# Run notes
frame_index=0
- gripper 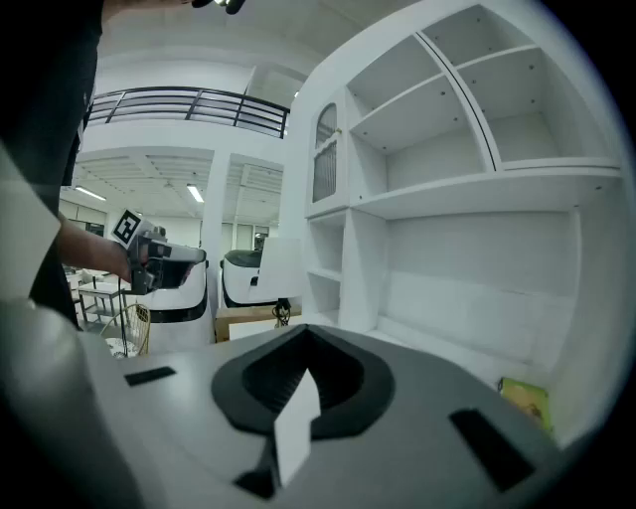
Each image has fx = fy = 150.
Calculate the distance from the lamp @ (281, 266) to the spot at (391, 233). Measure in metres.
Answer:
0.476 meters.
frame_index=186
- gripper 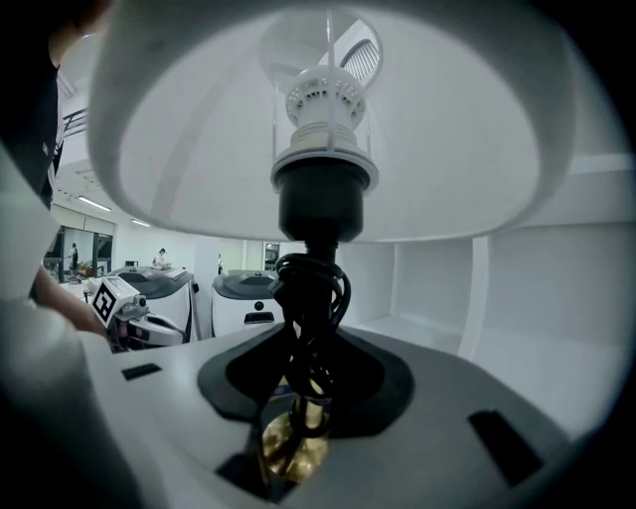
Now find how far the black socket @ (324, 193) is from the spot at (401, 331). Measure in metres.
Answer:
0.393 meters.
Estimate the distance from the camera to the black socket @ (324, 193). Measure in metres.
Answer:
0.085 meters.
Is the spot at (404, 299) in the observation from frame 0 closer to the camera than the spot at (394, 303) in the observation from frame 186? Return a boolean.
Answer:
False
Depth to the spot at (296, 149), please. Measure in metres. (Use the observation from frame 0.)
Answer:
1.496 meters.
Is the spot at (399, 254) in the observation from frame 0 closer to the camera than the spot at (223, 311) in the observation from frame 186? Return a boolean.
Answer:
True
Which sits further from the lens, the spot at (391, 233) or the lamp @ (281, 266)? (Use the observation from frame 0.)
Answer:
The spot at (391, 233).
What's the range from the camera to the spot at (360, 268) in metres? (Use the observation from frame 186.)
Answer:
0.371 meters.
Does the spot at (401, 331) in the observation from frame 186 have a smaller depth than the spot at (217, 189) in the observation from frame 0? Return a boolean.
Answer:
True
